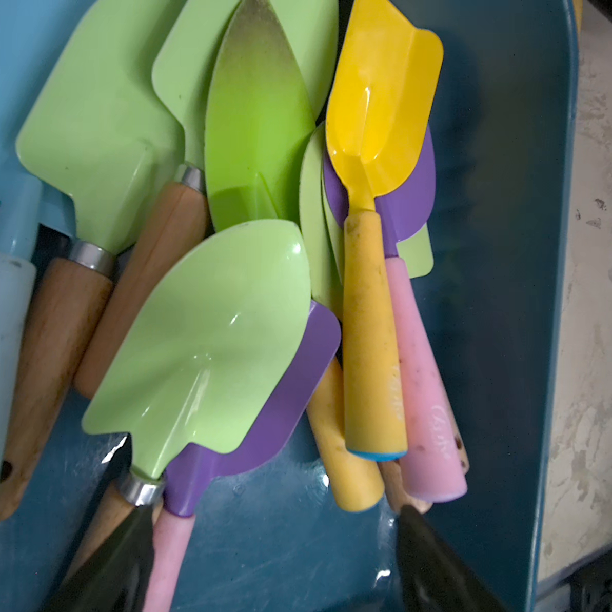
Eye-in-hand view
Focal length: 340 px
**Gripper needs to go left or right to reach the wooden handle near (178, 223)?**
left

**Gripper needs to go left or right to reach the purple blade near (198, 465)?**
left

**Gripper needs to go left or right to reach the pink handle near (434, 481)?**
right

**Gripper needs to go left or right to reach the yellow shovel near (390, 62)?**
right

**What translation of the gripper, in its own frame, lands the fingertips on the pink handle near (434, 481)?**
right by 63 mm, down by 38 mm, forward by 32 mm

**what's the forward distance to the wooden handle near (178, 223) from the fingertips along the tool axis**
~63 mm

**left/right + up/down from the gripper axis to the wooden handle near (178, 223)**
left by 38 mm, up by 54 mm

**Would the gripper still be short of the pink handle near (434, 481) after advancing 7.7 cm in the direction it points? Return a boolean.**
false

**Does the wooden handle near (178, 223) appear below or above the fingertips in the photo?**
above

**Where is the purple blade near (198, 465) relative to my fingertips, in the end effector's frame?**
left by 36 mm, down by 42 mm, forward by 42 mm

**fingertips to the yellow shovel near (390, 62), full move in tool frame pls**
right by 53 mm, up by 108 mm, forward by 132 mm

